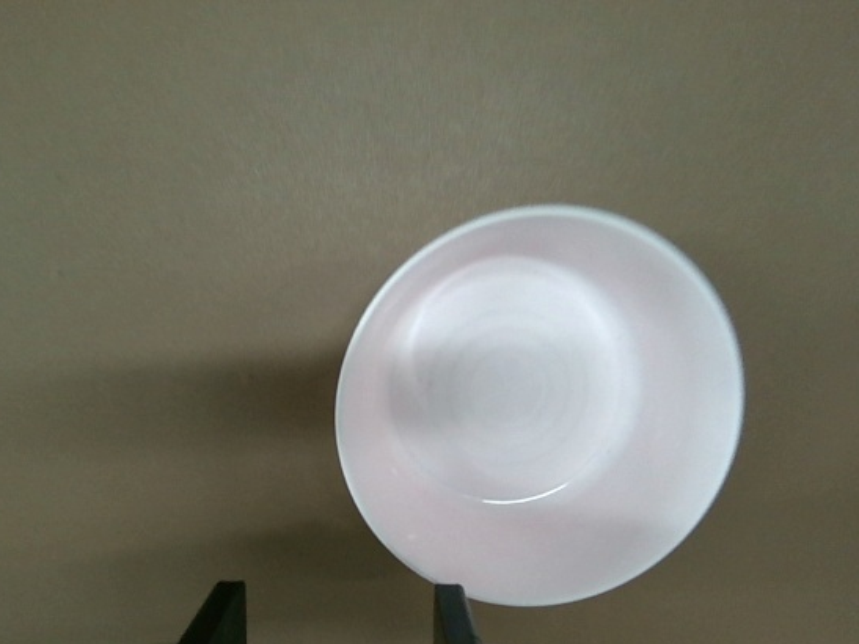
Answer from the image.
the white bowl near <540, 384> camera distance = 21 centimetres
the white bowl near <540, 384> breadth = 13 centimetres
